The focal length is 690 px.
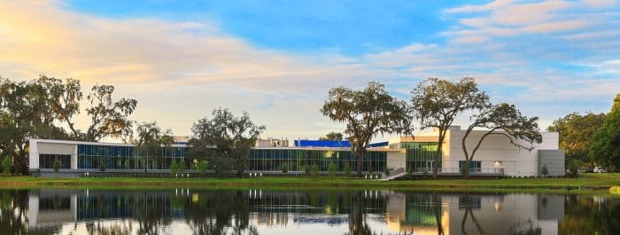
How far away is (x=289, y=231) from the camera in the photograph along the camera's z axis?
95.5 feet

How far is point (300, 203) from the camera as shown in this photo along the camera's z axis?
45.5 m

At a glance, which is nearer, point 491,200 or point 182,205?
point 182,205

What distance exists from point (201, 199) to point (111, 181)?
29470mm

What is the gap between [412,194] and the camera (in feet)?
194

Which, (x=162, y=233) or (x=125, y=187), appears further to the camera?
(x=125, y=187)

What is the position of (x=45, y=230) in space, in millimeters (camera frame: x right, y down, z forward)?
(-10683, 4545, 28062)

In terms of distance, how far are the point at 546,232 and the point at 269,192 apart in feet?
114

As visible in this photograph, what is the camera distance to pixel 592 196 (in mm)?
58656

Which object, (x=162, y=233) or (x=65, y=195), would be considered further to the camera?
(x=65, y=195)

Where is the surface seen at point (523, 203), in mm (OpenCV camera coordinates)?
(14649, 5884, 47562)

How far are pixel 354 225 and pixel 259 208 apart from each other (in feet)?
35.8

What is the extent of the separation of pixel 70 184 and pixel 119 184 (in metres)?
4.93

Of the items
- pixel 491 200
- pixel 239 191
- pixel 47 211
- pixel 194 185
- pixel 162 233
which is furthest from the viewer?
pixel 194 185

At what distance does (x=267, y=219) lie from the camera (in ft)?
112

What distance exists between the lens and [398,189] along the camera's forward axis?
70.2 meters

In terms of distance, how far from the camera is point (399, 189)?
70125mm

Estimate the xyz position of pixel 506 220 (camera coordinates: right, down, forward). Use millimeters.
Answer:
(9569, 5011, 33875)

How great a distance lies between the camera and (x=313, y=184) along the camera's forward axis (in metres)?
76.6

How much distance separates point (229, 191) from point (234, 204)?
19733 mm

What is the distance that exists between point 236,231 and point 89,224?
7118 millimetres

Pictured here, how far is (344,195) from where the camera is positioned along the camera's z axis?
56281 millimetres

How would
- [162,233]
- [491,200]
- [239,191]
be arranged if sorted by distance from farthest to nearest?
[239,191] > [491,200] > [162,233]
